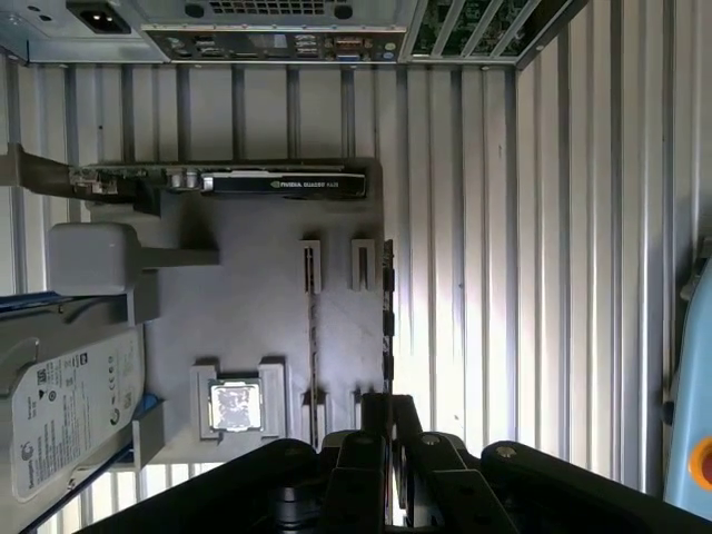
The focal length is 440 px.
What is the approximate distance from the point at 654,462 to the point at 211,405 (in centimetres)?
33.6

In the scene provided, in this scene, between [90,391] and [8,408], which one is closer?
[8,408]

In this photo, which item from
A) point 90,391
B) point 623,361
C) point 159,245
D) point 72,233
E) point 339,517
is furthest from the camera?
point 623,361

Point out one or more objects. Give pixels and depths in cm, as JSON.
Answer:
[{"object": "drive", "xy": [61, 401], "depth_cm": 22.2}, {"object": "green graphics card", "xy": [284, 183], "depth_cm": 24.0}]

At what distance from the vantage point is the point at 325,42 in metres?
0.273

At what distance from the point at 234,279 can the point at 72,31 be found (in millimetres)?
191

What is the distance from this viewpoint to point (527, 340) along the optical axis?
0.327 meters

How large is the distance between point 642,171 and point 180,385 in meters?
0.374

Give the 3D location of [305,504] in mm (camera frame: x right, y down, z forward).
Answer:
(-12, 55, 103)

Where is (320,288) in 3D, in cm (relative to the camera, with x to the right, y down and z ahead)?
(-2.5, 1.2, 31.2)

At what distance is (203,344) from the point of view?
31.3 cm

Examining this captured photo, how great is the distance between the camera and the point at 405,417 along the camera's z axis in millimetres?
142

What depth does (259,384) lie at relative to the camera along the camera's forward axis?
1.000 feet

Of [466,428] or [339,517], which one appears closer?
[339,517]

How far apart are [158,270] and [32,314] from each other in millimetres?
105

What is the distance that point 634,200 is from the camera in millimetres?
326

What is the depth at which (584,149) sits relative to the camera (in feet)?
1.058

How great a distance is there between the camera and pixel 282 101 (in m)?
0.312
